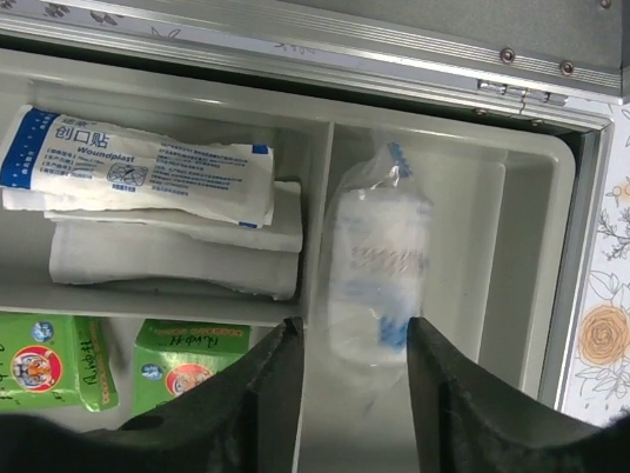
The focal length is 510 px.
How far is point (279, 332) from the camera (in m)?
0.13
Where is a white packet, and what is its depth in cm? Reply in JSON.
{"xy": [71, 155], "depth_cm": 15.9}
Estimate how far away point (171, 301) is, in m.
0.17
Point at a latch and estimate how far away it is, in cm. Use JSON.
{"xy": [527, 95], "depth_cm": 16.4}
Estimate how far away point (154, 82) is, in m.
0.15
